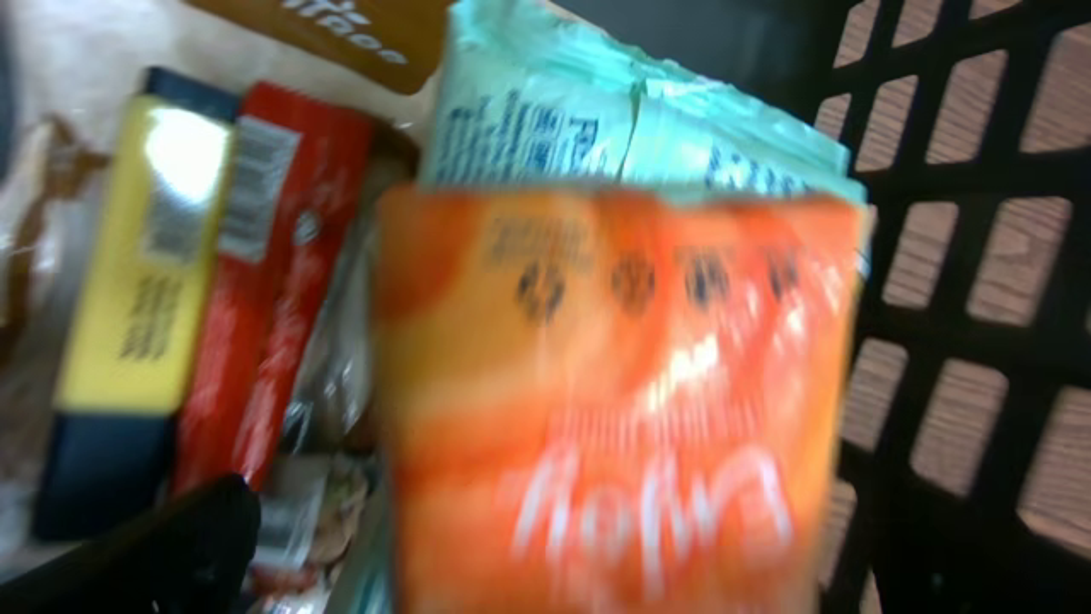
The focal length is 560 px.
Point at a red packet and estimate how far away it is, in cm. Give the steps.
Position in the image: (304, 139)
Edges: (213, 286), (317, 306)
Apparent size = sqrt((317 - 213)^2 + (306 - 286)^2) = 106 px
Real size: about 2.6 cm
Distance from the camera = focal length * real size / apparent size = 560 * 2.6 / 106 = 13.7 cm
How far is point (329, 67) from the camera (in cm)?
13.9
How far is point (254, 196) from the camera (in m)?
0.134
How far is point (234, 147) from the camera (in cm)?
13.4
